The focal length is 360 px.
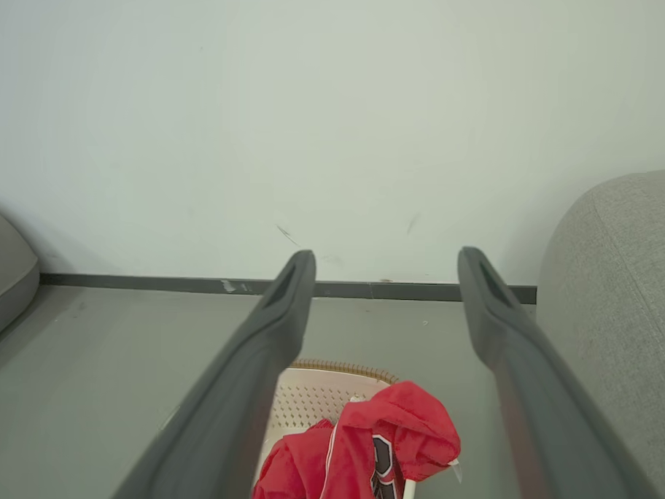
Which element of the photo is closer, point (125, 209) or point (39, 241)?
point (125, 209)

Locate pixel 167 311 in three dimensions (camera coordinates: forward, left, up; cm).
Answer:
(89.3, 38.7, -14.6)

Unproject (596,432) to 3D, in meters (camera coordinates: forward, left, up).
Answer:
(0.053, -0.042, -0.029)

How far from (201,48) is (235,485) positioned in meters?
0.608

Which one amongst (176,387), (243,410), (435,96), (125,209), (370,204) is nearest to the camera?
(243,410)

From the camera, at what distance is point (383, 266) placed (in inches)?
27.70

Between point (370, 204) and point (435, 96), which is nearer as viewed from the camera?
point (435, 96)

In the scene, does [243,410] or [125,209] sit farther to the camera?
[125,209]

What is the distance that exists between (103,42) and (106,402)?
63.1cm

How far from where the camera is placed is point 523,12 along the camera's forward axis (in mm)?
388

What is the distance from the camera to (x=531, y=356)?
0.221 ft

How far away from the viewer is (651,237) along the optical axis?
27.3 centimetres

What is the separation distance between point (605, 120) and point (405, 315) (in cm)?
46.3

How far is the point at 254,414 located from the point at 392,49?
49.5 cm

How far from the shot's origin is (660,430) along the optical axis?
0.641 feet

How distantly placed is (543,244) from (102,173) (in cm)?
85.5

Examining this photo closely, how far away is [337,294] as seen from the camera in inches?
30.93

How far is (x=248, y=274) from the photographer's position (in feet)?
2.756

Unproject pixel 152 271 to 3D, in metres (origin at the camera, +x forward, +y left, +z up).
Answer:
(0.937, 0.442, -0.053)

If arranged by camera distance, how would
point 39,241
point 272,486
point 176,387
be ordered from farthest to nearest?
point 39,241 → point 176,387 → point 272,486

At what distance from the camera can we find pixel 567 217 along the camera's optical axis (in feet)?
1.305

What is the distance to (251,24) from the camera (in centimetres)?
49.7

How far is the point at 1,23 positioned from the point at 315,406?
810 millimetres
